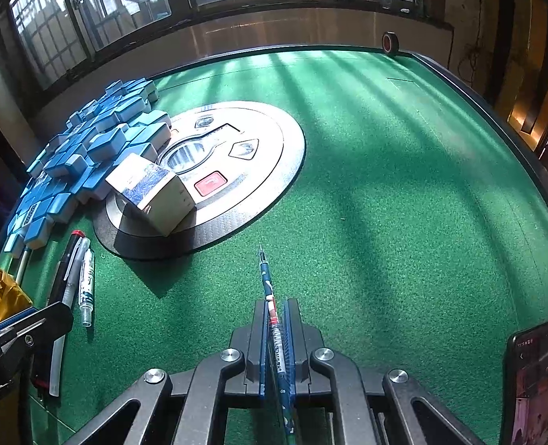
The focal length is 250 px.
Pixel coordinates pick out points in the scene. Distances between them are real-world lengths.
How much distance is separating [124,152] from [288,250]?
0.208 meters

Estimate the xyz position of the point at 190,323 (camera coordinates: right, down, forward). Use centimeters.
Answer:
(-4.9, 5.9, 12.9)

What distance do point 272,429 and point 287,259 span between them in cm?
9.9

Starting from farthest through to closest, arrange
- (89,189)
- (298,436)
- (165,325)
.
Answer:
1. (89,189)
2. (165,325)
3. (298,436)

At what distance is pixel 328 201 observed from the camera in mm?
171

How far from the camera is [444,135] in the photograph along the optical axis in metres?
0.213

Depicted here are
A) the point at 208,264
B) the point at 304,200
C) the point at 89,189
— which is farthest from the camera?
the point at 89,189

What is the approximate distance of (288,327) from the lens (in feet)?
0.299

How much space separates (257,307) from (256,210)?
0.081 meters

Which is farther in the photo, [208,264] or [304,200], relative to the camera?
[304,200]

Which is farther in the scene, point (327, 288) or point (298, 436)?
point (327, 288)

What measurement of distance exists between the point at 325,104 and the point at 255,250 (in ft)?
0.675

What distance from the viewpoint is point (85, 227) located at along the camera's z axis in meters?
0.196

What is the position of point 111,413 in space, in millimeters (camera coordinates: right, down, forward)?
(-45, 51, 40)

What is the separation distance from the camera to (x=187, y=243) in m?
0.163

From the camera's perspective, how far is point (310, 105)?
26.3 centimetres

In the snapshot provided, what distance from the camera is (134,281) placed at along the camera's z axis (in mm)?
151

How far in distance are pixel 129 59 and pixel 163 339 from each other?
1.442 meters

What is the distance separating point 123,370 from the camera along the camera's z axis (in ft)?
0.365

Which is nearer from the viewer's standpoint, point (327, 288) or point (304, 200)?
point (327, 288)

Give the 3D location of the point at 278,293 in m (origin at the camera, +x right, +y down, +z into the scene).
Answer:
(0.003, 0.040, 0.135)

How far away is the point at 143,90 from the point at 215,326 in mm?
394

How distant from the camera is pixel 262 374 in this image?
6.6 centimetres
